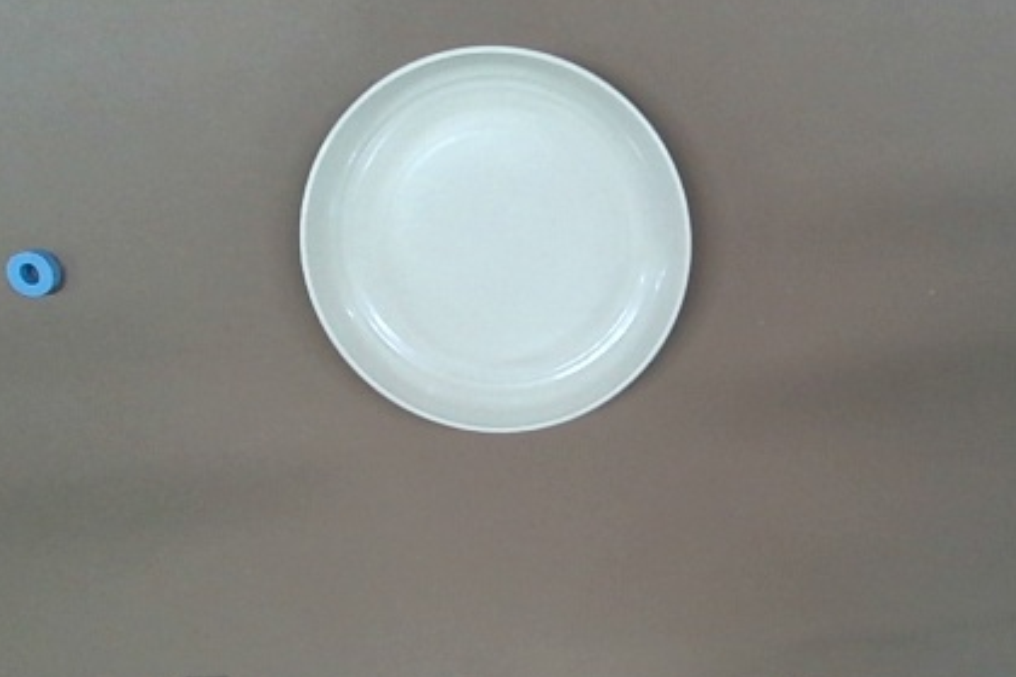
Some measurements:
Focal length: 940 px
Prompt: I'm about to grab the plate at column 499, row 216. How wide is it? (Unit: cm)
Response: 19.8 cm

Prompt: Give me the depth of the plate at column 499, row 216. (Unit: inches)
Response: 19.2 in

